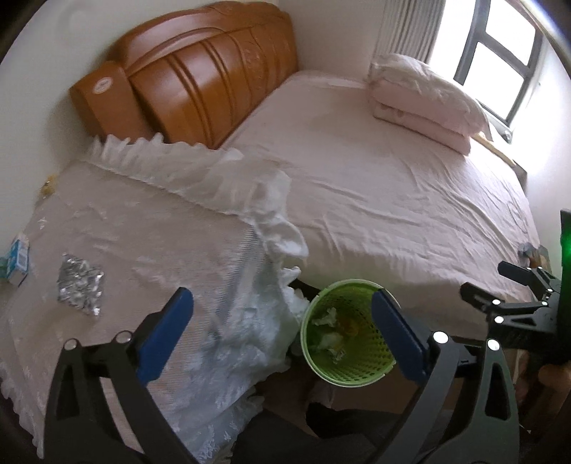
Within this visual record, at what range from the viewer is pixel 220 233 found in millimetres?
250

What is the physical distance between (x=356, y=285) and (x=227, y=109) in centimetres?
78.6

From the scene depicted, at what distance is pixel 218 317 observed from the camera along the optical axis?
21.7 centimetres

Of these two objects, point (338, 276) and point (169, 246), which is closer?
point (169, 246)

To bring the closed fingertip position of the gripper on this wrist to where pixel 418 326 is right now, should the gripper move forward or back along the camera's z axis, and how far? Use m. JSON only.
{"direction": "back", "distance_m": 0.056}

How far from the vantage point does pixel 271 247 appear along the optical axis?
0.304 m

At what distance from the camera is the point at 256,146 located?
2.665 ft

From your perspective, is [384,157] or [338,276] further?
[384,157]

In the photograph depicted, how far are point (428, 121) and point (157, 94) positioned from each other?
1204mm

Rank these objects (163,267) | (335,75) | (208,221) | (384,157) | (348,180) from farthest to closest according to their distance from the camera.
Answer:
(335,75), (384,157), (348,180), (208,221), (163,267)

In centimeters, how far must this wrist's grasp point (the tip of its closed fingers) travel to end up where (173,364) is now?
15.4

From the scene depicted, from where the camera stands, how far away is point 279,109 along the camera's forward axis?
0.968 m

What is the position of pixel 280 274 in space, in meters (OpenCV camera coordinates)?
(-0.001, 0.069, 0.363)

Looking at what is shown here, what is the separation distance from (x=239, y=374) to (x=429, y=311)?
61.1cm

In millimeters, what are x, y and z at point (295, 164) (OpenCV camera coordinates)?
(51, -244, 762)

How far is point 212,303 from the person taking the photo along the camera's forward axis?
0.211 meters

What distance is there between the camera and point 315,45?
1.154 meters

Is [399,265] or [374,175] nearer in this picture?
[399,265]

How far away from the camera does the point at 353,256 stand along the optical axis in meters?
0.587

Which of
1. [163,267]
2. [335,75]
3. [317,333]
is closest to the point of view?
[163,267]

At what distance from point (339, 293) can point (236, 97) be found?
840 millimetres

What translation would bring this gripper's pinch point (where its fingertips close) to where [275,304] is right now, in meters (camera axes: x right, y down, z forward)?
(-0.011, 0.101, 0.271)

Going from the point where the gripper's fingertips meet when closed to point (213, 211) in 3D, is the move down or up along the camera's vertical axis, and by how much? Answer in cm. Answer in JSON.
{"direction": "up", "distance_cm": 6.1}

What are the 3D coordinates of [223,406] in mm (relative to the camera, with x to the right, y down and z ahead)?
(-107, 324, 307)

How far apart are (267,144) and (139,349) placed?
85.3 centimetres

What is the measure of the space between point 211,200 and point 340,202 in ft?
1.637

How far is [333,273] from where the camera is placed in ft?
1.945
